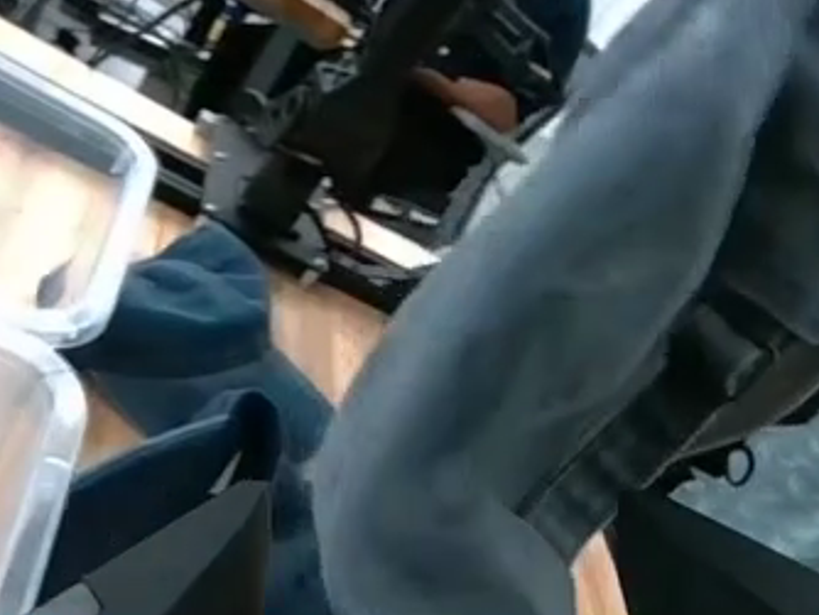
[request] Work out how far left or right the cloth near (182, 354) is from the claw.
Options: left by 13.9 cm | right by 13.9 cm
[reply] left by 13.9 cm
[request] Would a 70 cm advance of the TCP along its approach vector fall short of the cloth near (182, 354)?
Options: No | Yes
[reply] No
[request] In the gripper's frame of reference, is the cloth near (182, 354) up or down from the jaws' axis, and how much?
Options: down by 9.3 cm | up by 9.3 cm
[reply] down by 9.3 cm
